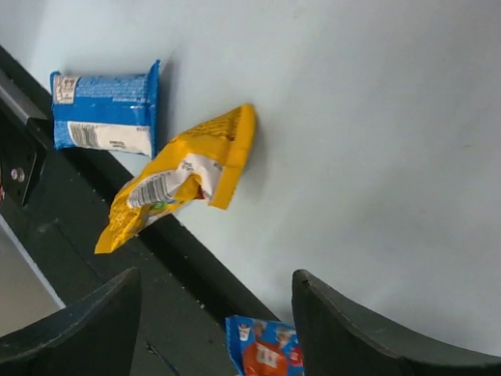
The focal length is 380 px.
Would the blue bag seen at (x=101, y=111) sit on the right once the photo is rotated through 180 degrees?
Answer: yes
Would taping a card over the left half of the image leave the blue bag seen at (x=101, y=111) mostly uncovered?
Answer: no
